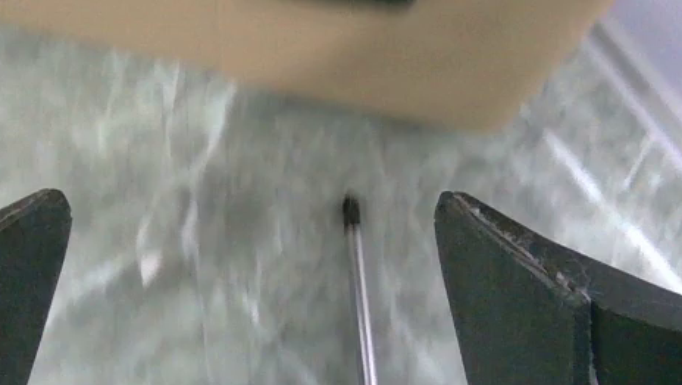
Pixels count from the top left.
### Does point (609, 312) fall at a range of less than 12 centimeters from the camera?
yes

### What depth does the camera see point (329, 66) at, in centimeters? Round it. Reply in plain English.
The depth of point (329, 66) is 21 centimeters.

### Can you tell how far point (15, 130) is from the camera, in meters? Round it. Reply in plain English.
The distance from the camera to point (15, 130) is 0.22 meters.

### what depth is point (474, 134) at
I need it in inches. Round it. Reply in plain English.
The estimated depth of point (474, 134) from the camera is 10 inches.

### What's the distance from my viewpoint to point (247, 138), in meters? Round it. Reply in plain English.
In this image, the depth of point (247, 138) is roughly 0.23 meters.

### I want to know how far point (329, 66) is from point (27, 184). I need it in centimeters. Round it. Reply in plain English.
Taking depth into account, point (329, 66) and point (27, 184) are 11 centimeters apart.

